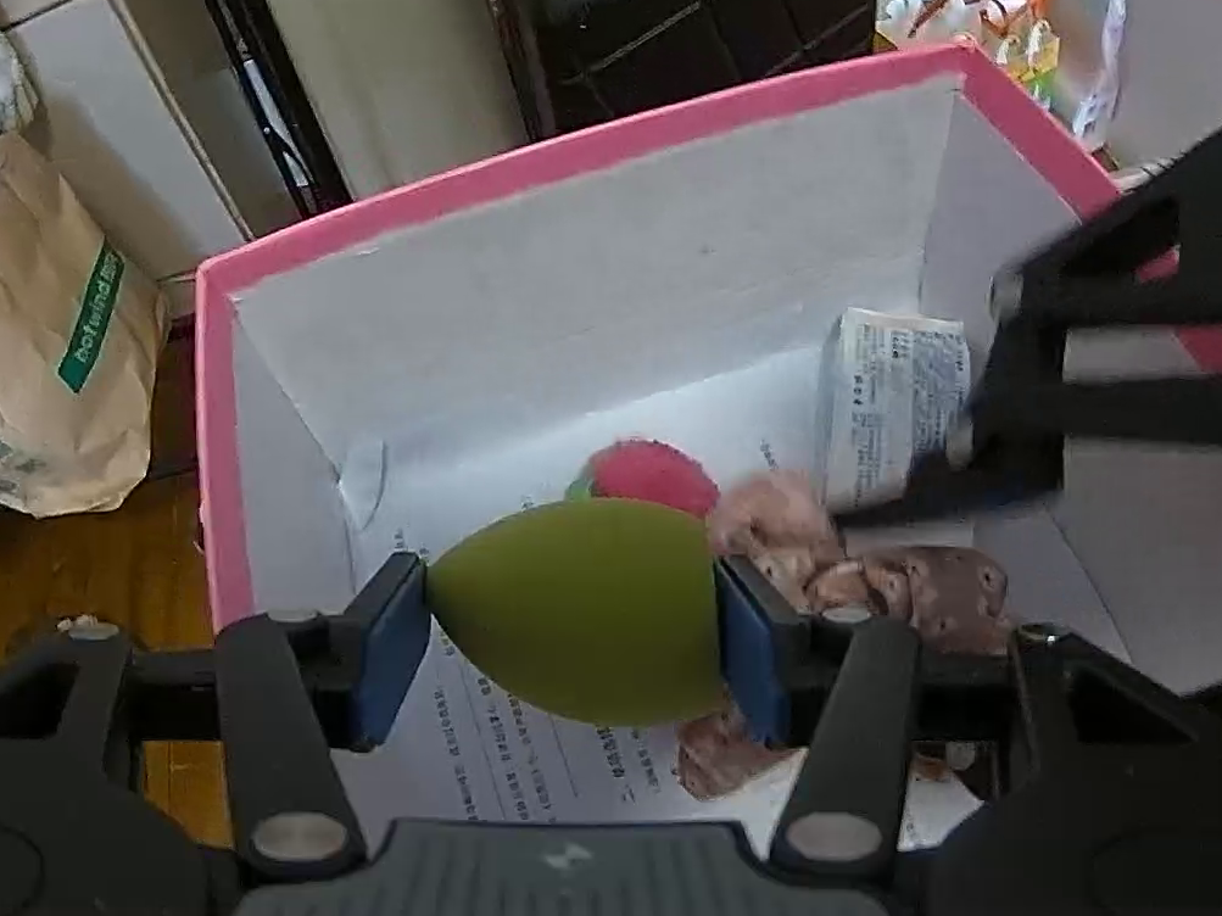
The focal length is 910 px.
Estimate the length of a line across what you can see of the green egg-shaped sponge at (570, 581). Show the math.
Physical size ≈ 3.9 cm
Opposite edges: (564, 501), (581, 721)
Size in pixels = √((581 - 564)² + (721 - 501)²) = 221 px
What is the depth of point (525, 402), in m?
0.272
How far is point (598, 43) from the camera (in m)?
0.721
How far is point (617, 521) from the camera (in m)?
0.150
